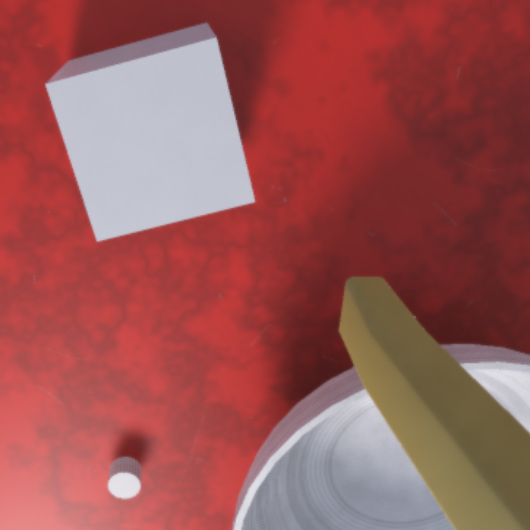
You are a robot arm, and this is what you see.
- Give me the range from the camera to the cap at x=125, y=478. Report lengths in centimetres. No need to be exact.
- I'd say 33 cm.
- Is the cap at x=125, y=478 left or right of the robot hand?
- Left, as far as I can tell.
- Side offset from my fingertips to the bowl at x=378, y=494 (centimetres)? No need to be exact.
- Best guess: 11 cm to the right.
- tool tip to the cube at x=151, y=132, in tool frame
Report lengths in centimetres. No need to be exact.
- 0 cm to the left, 1 cm up and 9 cm forward in the gripper frame.
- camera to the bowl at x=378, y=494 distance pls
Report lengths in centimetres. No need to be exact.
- About 34 cm.
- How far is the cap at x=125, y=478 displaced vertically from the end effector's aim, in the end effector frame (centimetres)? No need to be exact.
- Estimate: 17 cm down.
